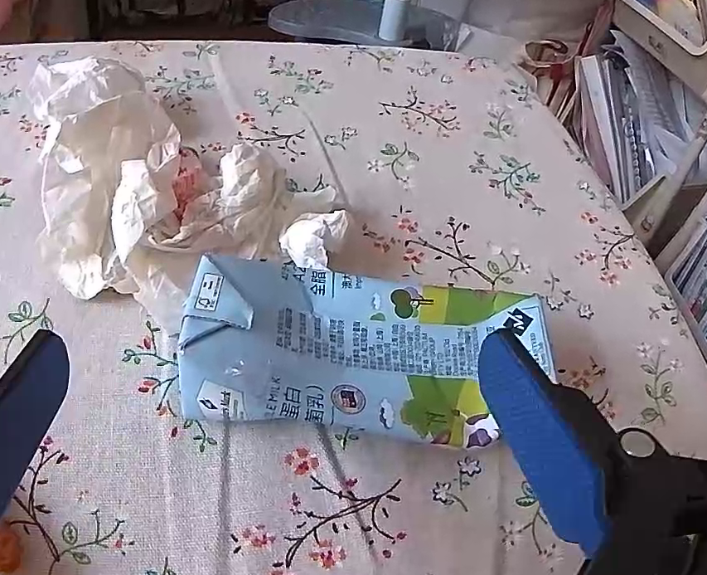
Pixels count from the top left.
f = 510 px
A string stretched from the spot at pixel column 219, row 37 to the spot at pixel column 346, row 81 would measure one hundred six centimetres.
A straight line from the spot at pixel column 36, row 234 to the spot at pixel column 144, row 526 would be fourteen centimetres long.
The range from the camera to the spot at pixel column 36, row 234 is twenty centimetres.
